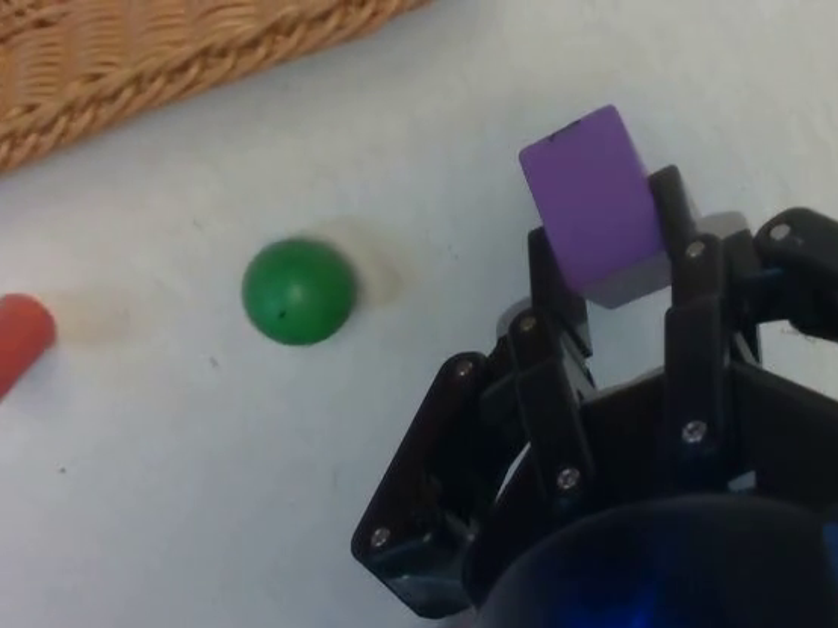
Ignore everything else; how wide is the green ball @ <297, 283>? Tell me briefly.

Roughly 4.4cm.

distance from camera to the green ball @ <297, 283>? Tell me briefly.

Estimated at 35.1cm.

